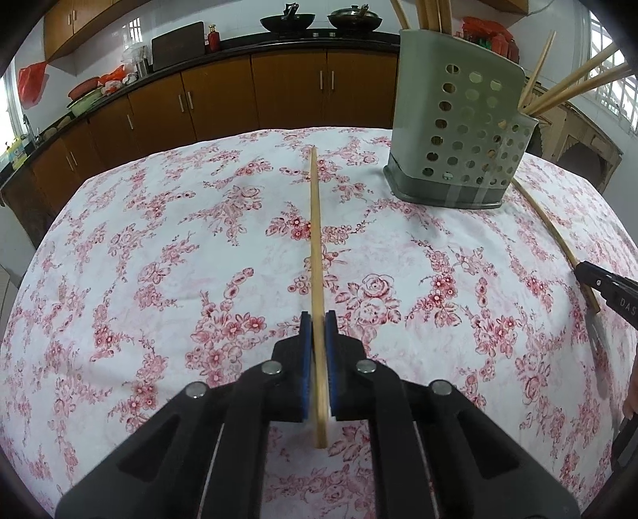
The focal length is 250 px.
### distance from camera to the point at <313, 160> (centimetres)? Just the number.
23.4

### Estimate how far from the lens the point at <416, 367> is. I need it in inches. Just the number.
4.4

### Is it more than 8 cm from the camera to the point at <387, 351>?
yes

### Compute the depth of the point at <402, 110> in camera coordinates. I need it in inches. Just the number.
6.5

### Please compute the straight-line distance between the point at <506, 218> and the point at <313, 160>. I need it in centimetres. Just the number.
20.6

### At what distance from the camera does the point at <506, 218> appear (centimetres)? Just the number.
18.9

